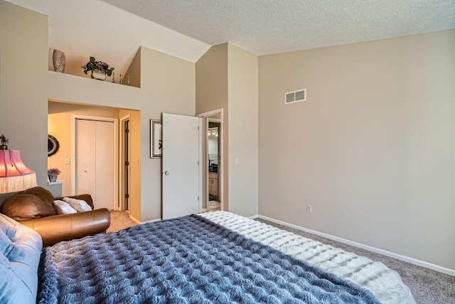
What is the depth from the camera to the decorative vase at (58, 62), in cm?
315.2
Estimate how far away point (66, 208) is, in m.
2.317
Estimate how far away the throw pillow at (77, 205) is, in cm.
255.1
